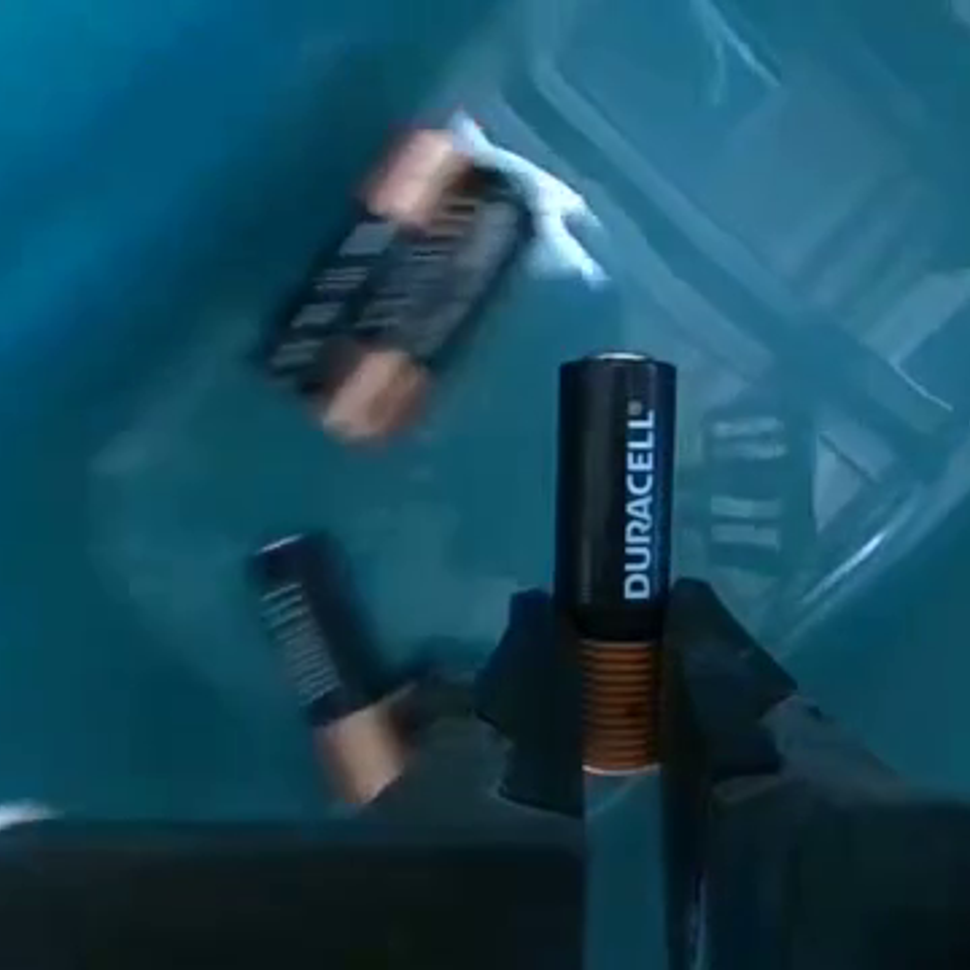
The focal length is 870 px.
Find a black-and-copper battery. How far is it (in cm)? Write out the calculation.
Position in the image: (615, 386)
Edges: (609, 772), (618, 354)
Apparent span = √((618 − 609)² + (772 − 354)²) = 418 px
Physical span ≈ 4.5 cm
Distance = focal length × physical span / apparent span = 870 × 4.5 / 418 = 9.4 cm
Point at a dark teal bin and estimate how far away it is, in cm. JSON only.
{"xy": [955, 214], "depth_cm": 14.3}
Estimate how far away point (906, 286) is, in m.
0.146
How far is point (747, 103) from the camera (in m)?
0.142
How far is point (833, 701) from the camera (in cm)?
14.6
